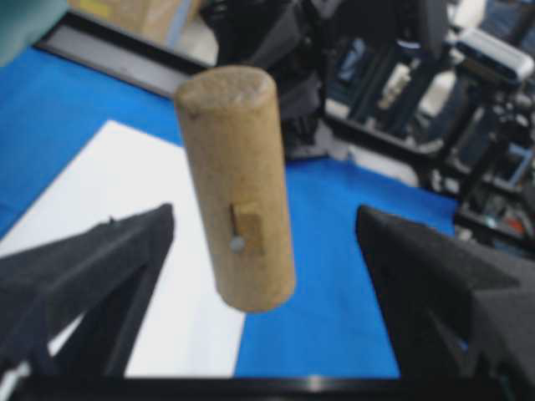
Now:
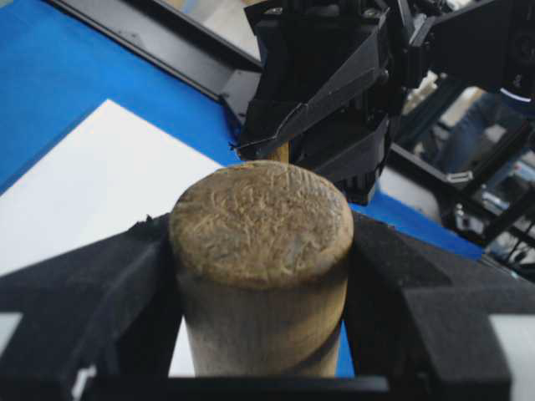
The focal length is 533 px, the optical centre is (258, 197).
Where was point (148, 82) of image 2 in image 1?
[141, 103]
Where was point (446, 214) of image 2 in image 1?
[424, 179]
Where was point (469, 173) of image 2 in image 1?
[438, 141]
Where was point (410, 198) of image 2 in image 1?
[389, 170]
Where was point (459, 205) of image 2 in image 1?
[435, 171]
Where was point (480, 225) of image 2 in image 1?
[455, 186]
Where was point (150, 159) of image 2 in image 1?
[151, 162]
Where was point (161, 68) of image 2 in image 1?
[150, 91]
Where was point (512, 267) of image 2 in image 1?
[489, 216]
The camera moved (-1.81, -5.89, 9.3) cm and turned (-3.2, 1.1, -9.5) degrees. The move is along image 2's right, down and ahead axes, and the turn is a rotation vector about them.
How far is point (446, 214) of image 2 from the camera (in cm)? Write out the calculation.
Match in image 1: (424, 179)
Lens distortion: small
Corrected for the turn = (424, 179) rotated by (3.2, -1.1, 9.5) degrees = (416, 176)
Shift in y = 176 - 214 = -38 px
Pixels from centre = 176 - 197 = -21 px
Depth = (focal length * move down - pixels from centre * move ahead) / shift = (533 * (-5.89) - (-21) * 9.3) / (-38) = (-3139.37 - (-195.3)) / (-38) = -2944.07 / (-38) = 77.5 cm
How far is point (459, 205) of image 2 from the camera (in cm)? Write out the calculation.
Match in image 1: (435, 171)
Lens distortion: small
Corrected for the turn = (435, 171) rotated by (3.2, -1.1, 9.5) degrees = (429, 170)
Shift in y = 170 - 205 = -35 px
Pixels from centre = 170 - 197 = -27 px
Depth = (focal length * move down - pixels from centre * move ahead) / shift = (533 * (-5.89) - (-27) * 9.3) / (-35) = (-3139.37 - (-251.1)) / (-35) = -2888.27 / (-35) = 82.5 cm
